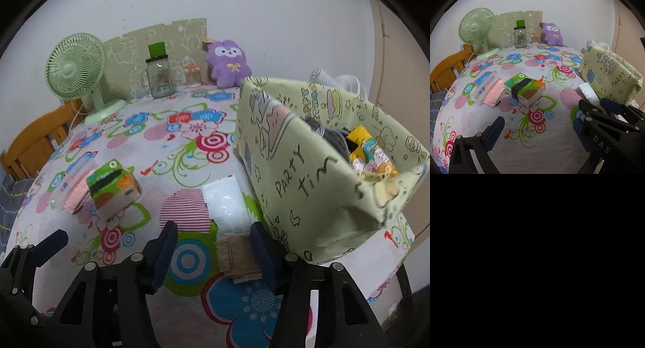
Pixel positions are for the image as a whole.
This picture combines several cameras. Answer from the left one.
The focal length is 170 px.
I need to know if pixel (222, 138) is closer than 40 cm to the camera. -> yes
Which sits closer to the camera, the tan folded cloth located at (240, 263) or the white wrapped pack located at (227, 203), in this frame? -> the tan folded cloth
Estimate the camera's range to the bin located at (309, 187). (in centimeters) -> 6.2 cm
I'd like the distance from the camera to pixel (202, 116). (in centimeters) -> 31.2 cm
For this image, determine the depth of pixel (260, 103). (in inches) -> 4.0 in
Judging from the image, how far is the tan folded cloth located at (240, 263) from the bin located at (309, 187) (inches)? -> 2.9 in
